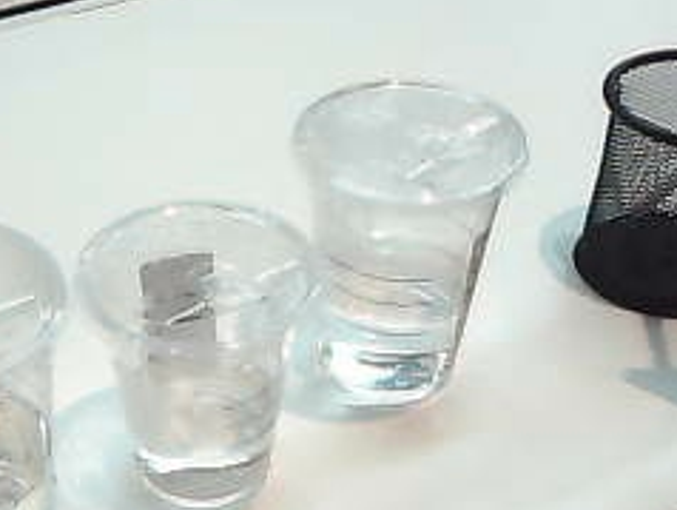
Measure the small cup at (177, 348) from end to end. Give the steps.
True size ≈ 11.8 cm
Edge pixels: (145, 483), (212, 204)
Size in pixels = √((212 - 145)² + (483 - 204)²) = 287 px
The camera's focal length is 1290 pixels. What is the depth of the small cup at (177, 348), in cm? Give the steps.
Depth = focal length × true size / size in pixels = 1290 × 11.8 / 287 = 53.0 cm
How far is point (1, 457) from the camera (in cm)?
43.3
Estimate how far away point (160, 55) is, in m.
0.850
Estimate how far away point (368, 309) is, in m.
0.555
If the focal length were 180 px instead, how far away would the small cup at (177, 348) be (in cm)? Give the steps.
Depth = focal length × true size / size in pixels = 180 × 11.8 / 287 = 7.4 cm
